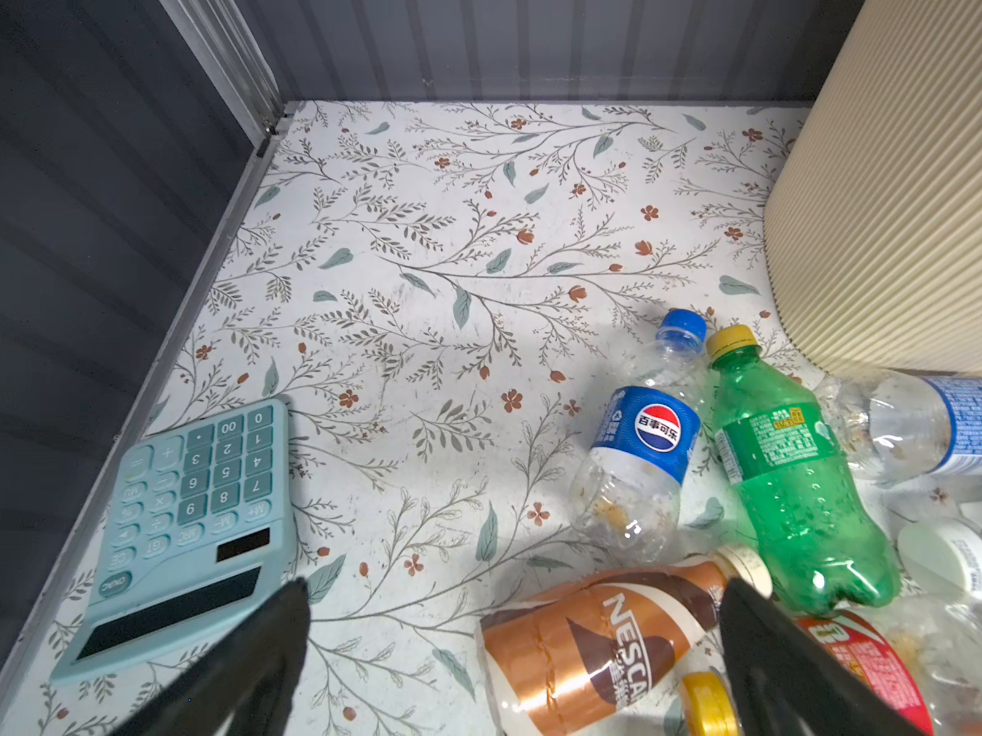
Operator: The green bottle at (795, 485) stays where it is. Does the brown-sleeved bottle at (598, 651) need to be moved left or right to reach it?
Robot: right
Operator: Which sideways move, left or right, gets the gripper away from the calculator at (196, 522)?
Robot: right
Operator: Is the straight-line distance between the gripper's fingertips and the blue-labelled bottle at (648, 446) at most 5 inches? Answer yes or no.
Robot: no
